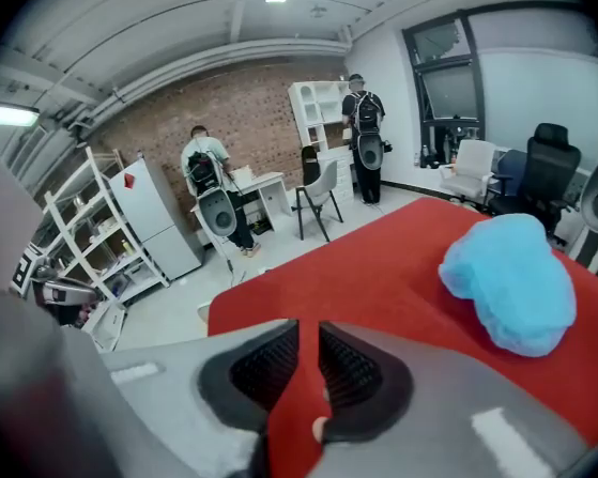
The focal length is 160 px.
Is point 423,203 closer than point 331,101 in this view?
Yes

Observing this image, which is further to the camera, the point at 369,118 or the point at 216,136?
the point at 216,136

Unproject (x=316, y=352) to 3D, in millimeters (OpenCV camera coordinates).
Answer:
(19, 129, 160)

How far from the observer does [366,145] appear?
1.693 metres

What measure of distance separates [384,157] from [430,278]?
2972 mm

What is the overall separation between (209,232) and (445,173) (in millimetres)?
3018

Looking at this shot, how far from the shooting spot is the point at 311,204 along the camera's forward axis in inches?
60.23

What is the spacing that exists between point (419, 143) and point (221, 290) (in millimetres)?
3335

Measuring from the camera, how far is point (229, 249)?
2092 mm

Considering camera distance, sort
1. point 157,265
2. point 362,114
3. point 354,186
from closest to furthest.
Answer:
point 362,114 < point 157,265 < point 354,186

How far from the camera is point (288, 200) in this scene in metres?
2.179

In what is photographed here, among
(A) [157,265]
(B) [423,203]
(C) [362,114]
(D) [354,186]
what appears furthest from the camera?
(D) [354,186]

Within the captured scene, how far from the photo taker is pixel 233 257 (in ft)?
6.560

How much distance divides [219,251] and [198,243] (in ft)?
1.586

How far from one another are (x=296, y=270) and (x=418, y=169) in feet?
8.939

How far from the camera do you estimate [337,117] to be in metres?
2.211

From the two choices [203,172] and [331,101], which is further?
[331,101]

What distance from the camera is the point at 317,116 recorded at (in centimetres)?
205.2

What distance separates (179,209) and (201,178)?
1062 millimetres

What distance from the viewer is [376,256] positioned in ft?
0.860

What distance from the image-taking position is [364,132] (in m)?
1.626

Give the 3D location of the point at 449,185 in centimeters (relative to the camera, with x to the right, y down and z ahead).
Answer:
(165.2, -60.6, 133.0)

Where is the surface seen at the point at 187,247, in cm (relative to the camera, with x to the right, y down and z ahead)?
(-139.8, 10.0, 181.9)
